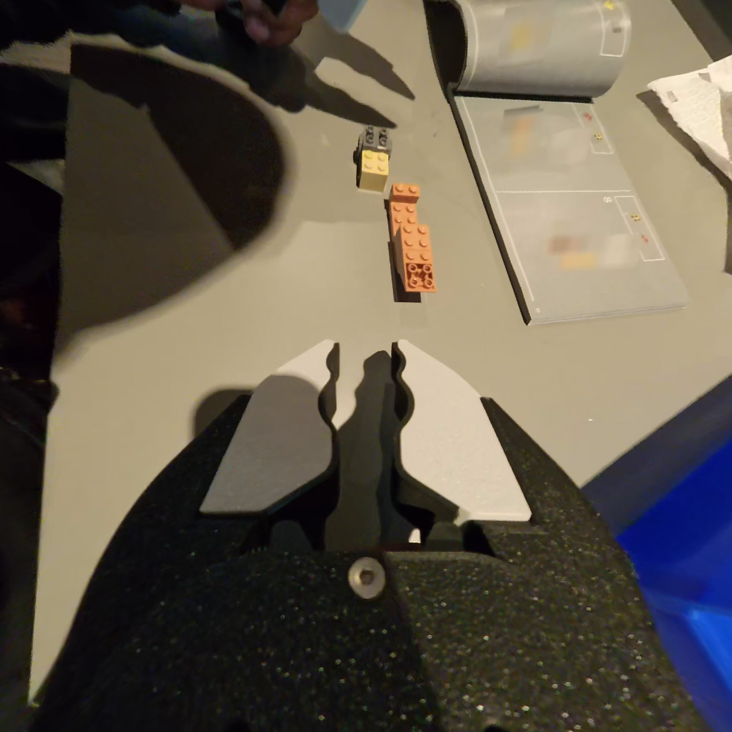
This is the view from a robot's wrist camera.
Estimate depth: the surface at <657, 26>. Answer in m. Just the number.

0.317

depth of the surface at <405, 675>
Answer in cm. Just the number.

4.0

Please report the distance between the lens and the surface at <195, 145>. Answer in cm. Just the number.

18.2

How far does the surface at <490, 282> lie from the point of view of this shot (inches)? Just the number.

7.4

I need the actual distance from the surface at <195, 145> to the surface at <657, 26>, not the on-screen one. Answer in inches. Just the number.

18.8

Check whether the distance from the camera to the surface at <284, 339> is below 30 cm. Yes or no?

yes

